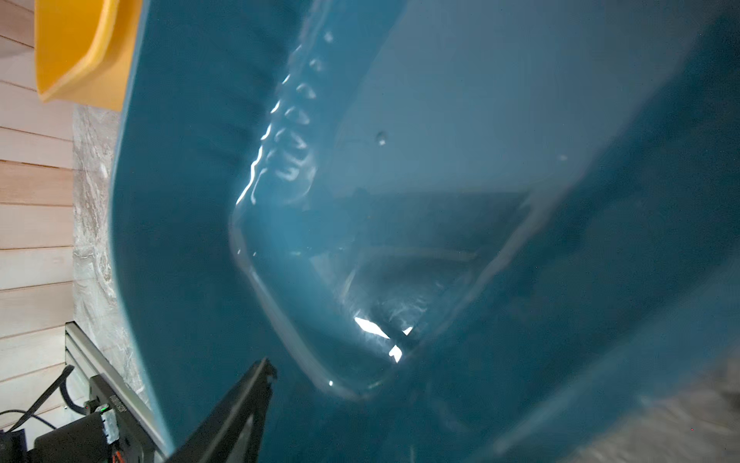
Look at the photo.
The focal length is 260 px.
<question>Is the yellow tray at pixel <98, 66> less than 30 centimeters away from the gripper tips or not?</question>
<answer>yes</answer>
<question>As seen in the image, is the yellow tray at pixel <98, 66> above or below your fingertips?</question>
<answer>above</answer>
